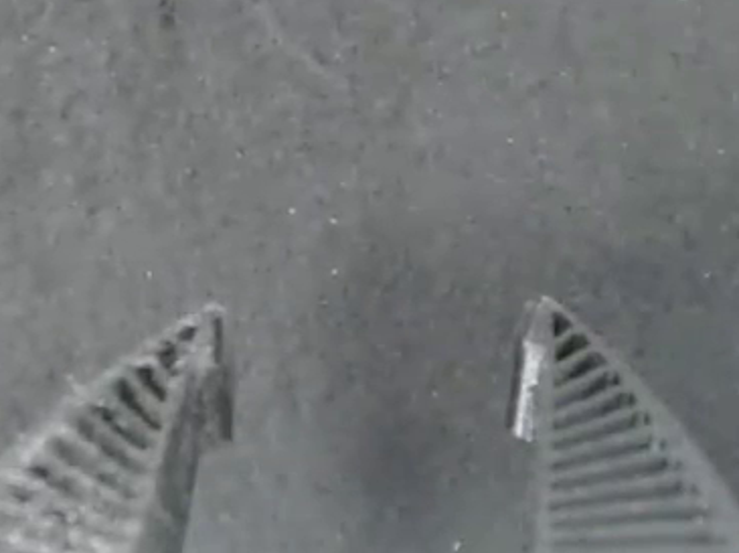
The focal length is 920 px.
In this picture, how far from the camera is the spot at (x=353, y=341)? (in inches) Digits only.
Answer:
6.0
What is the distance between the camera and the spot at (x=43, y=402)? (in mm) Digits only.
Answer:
151
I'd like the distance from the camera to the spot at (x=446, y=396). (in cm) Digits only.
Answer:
15.1
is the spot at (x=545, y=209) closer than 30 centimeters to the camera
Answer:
yes
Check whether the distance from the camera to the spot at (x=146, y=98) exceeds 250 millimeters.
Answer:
no
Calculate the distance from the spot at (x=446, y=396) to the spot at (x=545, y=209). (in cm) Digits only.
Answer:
3.5
